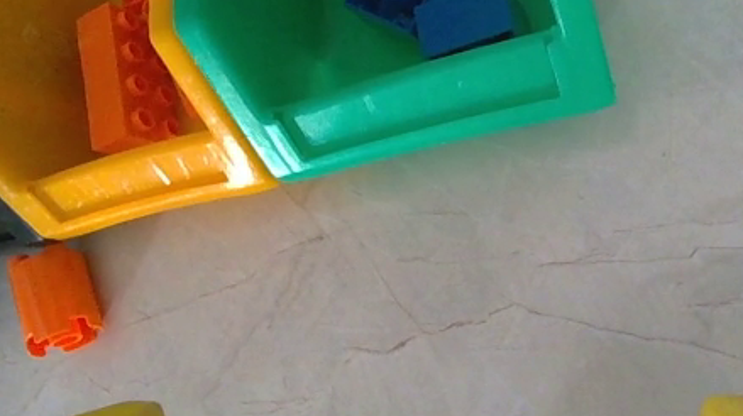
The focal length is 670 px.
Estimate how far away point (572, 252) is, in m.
0.223
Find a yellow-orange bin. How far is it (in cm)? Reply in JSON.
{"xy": [7, 112], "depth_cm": 26.8}
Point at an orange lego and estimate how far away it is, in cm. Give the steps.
Pixel: (56, 300)
Edges: (43, 250), (69, 350)
Size in the image = √((69 − 43)² + (350 − 250)²) = 103 px
Real size ≈ 4.6 cm
Distance = focal length × real size / size in the image = 670 × 4.6 / 103 = 29.9 cm
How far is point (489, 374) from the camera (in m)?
0.228
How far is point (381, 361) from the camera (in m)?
0.246
